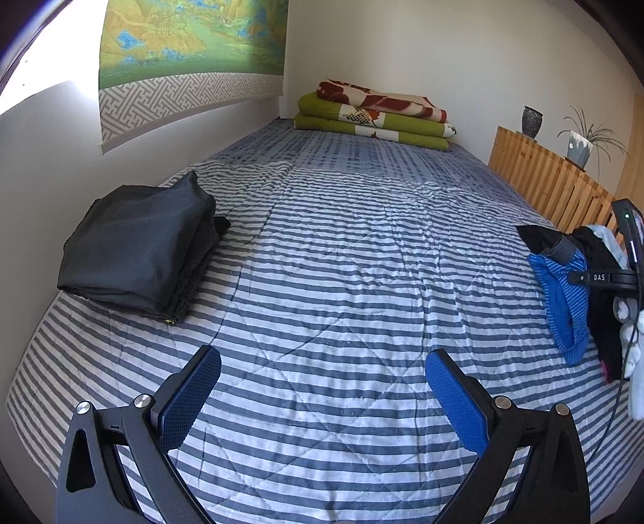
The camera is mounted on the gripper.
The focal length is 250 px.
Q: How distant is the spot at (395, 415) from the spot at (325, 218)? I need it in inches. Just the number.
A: 17.9
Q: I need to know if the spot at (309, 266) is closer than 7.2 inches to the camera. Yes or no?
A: No
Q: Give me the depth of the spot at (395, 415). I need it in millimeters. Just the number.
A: 252
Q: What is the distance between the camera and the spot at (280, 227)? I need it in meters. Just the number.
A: 0.547
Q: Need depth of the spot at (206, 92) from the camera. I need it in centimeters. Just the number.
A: 80.2
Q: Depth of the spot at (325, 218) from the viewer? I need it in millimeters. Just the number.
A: 583
